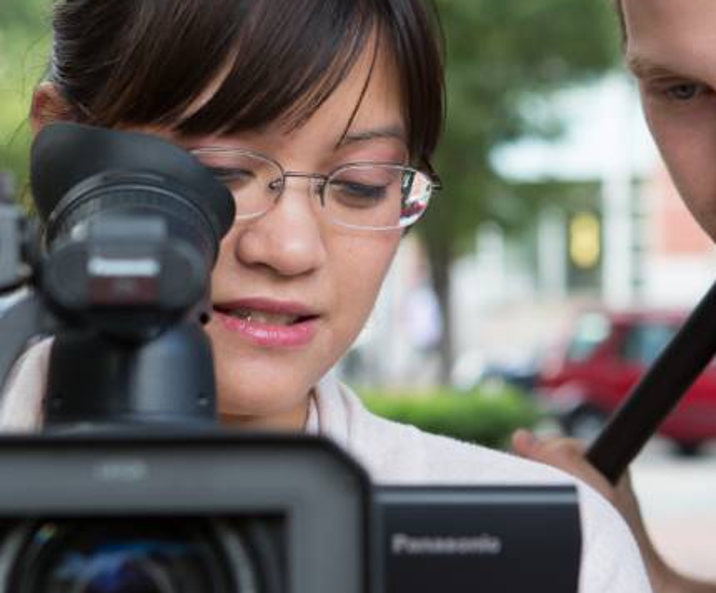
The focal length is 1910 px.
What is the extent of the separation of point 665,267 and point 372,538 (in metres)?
35.2

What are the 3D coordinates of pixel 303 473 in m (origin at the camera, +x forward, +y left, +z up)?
(1.42, 0.04, -0.13)

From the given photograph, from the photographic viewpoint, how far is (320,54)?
2237mm

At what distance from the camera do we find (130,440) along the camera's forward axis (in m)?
1.40

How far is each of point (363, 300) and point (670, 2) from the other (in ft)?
1.68

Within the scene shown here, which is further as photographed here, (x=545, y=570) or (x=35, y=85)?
(x=35, y=85)

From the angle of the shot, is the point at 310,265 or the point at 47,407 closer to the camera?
the point at 47,407

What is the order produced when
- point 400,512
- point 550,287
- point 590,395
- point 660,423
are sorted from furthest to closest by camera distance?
point 550,287 > point 590,395 > point 660,423 > point 400,512

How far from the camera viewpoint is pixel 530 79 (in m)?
18.6

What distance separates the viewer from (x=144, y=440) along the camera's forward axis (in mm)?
1401

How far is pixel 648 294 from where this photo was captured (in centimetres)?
3667

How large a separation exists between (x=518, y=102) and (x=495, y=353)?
18694 mm

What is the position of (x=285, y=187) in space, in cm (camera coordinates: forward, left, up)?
(221, 8, 13)

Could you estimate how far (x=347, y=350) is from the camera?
2.33 metres

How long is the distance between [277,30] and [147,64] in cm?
16

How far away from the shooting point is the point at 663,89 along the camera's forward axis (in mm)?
2379

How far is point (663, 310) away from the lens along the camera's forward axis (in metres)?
20.6

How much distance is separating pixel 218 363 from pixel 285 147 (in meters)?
0.26

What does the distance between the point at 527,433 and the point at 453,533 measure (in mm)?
1343

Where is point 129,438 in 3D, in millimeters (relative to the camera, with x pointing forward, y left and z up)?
(1400, 167, -104)

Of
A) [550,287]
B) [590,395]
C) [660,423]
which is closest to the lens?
[660,423]

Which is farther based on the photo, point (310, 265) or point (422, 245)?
point (422, 245)

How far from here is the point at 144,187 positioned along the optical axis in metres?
1.66
